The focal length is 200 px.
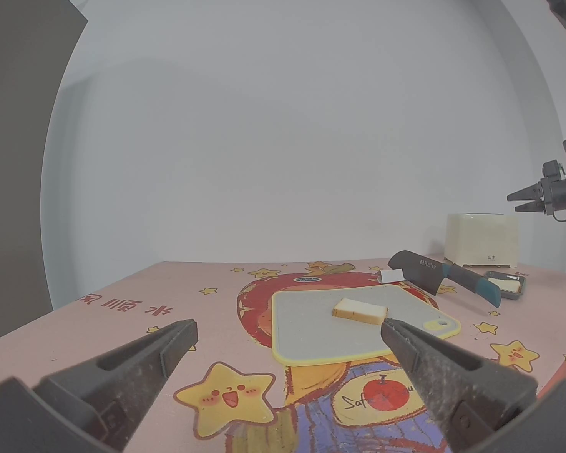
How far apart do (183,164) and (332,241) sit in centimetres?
55.1

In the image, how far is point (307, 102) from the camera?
619 millimetres

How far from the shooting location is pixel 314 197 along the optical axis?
0.638m

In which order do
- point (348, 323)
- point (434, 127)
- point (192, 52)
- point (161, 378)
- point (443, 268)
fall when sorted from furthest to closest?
point (434, 127), point (192, 52), point (443, 268), point (348, 323), point (161, 378)

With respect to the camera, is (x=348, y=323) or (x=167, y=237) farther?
(x=167, y=237)

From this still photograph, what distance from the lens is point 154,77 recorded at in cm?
57.8

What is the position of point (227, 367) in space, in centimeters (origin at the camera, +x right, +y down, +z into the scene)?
(-5.7, 14.4, 17.7)

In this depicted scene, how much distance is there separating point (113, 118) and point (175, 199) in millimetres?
445

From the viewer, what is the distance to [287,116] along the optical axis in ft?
2.030

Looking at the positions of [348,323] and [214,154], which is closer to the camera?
[348,323]

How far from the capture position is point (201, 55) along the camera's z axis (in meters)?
0.585

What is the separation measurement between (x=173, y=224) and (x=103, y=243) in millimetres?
312

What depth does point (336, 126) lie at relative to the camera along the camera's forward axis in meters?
0.630

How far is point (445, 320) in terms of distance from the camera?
0.225m

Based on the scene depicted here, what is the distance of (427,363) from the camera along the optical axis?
56 millimetres

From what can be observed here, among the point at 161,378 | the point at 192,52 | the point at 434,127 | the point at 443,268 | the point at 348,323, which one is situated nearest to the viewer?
the point at 161,378

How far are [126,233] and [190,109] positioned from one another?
0.484 m

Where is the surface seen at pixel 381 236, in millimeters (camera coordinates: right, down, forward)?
(344, 34, 659)

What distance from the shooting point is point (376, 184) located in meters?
0.650

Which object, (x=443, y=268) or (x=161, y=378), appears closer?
(x=161, y=378)

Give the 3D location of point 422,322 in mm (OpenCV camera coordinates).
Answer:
(196, 135, 231)

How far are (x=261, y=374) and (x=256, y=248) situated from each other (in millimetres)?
474

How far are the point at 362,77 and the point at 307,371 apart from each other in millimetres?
882
